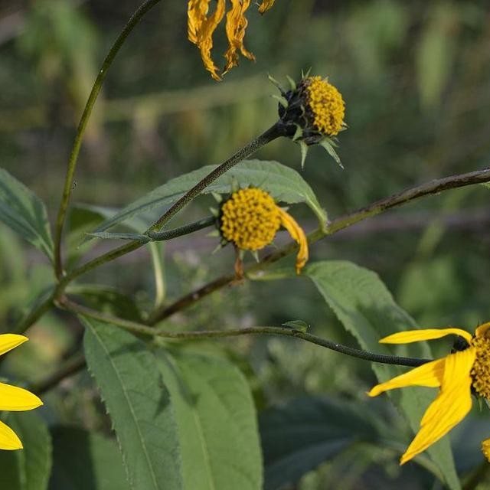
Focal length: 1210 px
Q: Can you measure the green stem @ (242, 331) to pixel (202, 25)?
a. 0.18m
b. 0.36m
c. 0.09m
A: c
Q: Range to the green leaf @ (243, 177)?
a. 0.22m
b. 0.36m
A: b
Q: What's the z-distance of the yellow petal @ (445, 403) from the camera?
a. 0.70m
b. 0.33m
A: b
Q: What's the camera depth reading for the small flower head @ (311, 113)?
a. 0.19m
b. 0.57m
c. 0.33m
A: c
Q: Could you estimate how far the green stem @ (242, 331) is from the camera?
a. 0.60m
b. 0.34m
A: b
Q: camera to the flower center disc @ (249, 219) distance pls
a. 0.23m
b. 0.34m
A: b
